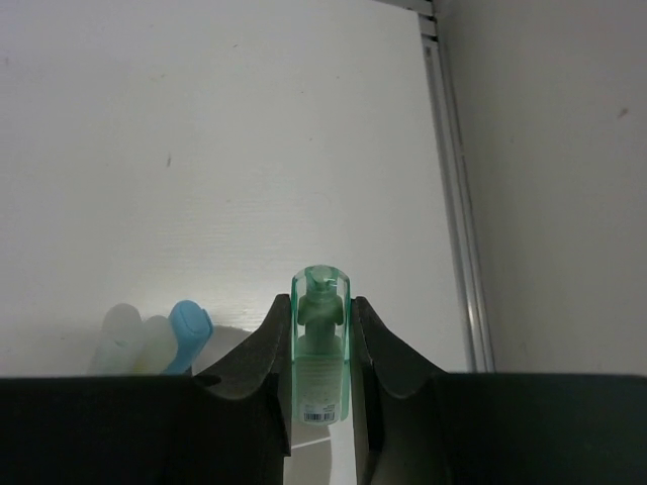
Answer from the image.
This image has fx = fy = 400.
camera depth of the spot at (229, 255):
33 centimetres.
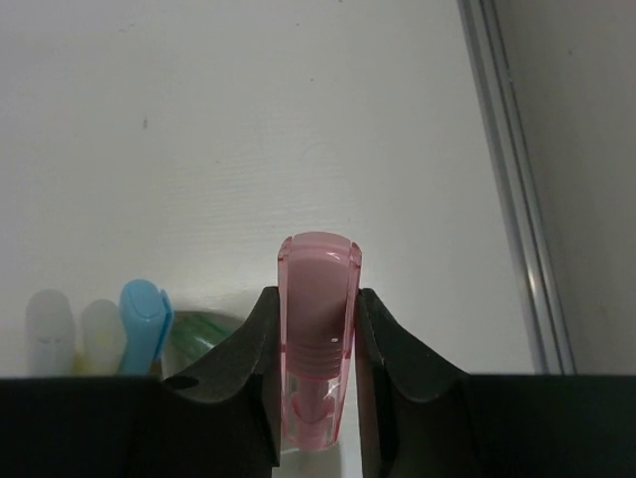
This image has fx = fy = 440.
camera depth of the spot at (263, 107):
33 centimetres.
